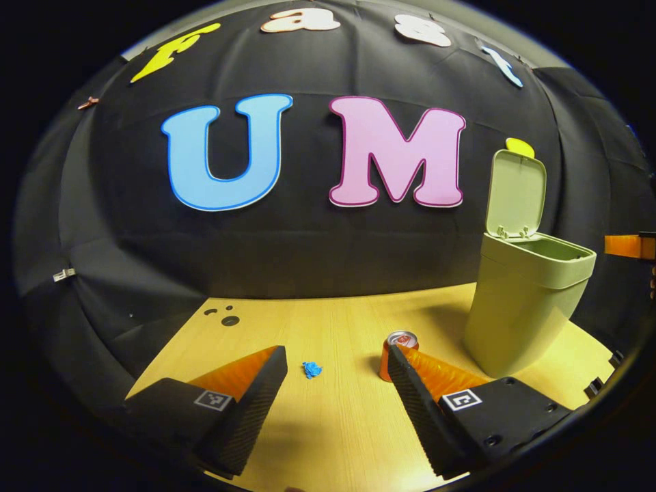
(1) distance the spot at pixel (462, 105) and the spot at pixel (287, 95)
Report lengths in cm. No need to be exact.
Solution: 46 cm
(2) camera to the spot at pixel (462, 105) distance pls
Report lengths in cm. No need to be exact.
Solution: 39 cm
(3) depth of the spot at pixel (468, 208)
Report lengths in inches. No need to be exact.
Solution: 20 in
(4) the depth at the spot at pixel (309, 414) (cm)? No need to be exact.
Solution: 26 cm
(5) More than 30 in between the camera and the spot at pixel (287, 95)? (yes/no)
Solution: no
